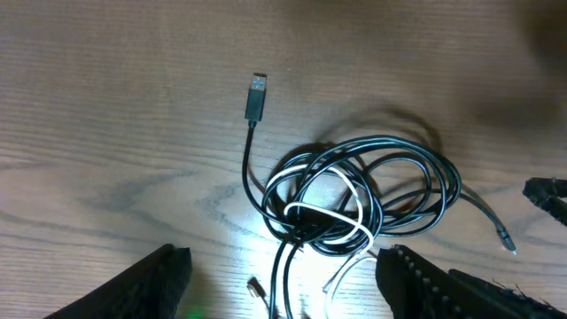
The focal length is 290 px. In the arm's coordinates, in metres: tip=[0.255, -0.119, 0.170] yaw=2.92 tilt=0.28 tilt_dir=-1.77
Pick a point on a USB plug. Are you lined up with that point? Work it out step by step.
USB plug: pixel (255, 94)
Going straight down, the gripper lands at: (285, 162)
Offset right in the image ≈ -0.027 m
Offset up in the image ≈ 0.063 m
Image right, in the arm's axes = (cos(yaw), sin(yaw)) = (cos(2.92), sin(2.92)) = (-0.976, 0.220)
Image up, in the arm's axes = (-sin(yaw), cos(yaw)) = (-0.220, -0.976)
Move = offset right × image right + offset up × image up = -0.027 × (-0.976, 0.220) + 0.063 × (-0.220, -0.976) = (0.012, -0.067) m
Target = tip + move = (0.255, -0.119) + (0.012, -0.067) = (0.267, -0.186) m
Distance to move = √(0.012² + (-0.067)²) = 0.068 m
Lined up (within 0.02 m)? 0.068 ≥ 0.02, so no
